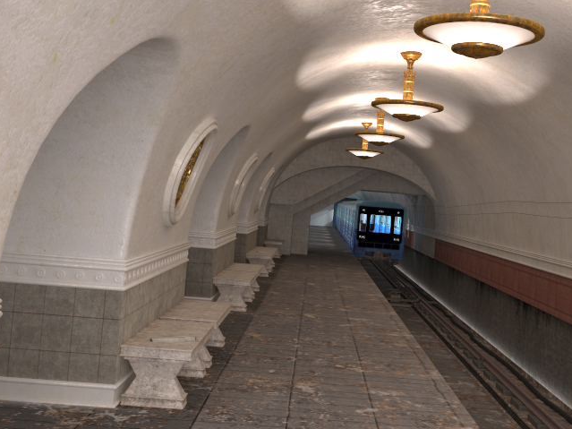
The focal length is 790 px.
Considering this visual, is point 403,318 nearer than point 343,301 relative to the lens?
No

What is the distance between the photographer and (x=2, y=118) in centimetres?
359

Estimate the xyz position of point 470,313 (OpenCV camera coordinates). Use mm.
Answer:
(4681, 2499, 20044)

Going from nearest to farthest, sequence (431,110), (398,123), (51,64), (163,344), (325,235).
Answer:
(51,64)
(163,344)
(431,110)
(398,123)
(325,235)

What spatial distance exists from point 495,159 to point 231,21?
33.4 feet

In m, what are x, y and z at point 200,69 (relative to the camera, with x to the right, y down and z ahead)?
(-0.70, -1.19, 6.50)

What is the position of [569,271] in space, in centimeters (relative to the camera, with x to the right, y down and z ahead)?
(440, 89, 1212)

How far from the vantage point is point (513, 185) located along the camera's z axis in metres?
14.9

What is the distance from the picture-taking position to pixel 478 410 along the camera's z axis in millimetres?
12176

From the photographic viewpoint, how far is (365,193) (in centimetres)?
5722

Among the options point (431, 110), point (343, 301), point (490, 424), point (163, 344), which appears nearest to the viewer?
point (163, 344)

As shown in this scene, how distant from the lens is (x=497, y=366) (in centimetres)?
1396

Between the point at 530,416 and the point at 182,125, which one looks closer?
the point at 182,125

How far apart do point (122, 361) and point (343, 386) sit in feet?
7.65

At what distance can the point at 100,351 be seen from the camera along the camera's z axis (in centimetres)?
683

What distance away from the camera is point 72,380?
22.5 feet

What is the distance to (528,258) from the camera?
1452cm

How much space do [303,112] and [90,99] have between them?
28.6 ft

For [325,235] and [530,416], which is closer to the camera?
[530,416]

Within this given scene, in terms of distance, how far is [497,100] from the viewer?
12.0 meters

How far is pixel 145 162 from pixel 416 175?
19.2 metres

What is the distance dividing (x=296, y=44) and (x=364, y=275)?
13331mm

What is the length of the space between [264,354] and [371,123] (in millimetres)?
11836
